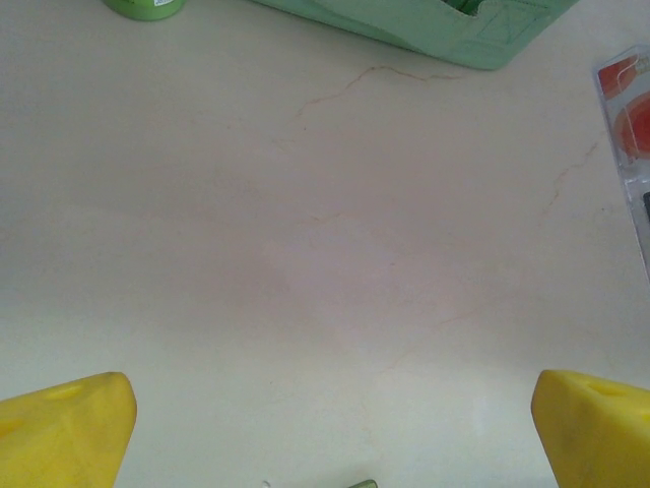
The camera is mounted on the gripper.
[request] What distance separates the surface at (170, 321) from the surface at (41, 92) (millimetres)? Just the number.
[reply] 130
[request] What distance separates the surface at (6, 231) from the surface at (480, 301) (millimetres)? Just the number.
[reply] 252
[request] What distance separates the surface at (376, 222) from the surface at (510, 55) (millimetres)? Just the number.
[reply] 157
